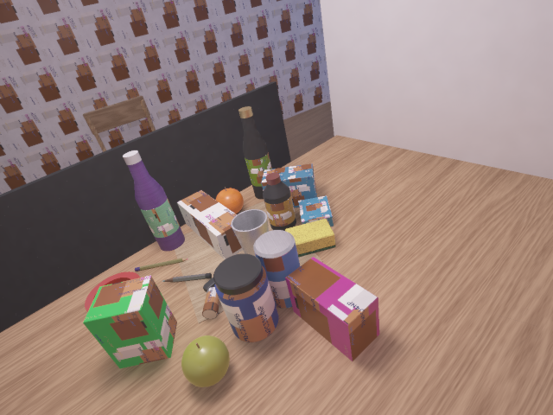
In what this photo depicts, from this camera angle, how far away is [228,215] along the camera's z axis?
0.708m

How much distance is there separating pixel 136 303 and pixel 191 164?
715 millimetres

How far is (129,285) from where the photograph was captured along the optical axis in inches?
20.04

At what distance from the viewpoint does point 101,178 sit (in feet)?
3.132

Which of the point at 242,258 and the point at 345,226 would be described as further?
the point at 345,226

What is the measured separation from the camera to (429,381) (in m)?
0.423

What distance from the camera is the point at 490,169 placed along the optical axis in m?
0.780

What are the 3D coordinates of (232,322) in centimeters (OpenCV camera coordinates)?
(-6.6, 17.3, 50.0)

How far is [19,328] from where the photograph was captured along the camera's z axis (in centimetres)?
64.6

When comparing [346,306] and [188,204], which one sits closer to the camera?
[346,306]

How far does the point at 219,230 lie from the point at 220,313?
0.542 feet

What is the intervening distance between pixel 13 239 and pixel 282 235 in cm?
76.7

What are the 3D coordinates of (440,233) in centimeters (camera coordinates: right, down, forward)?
(31.4, 4.9, 63.9)

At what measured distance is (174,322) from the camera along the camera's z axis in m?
0.568

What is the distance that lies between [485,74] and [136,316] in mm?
808

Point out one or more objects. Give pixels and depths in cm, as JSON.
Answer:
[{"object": "box", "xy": [334, 307], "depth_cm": 44.5}, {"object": "pencil", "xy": [160, 264], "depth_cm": 71.4}, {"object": "can", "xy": [277, 262], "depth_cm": 49.9}, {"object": "cup", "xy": [249, 223], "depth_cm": 66.8}]

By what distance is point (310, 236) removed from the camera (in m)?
0.649

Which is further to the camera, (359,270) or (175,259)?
(175,259)
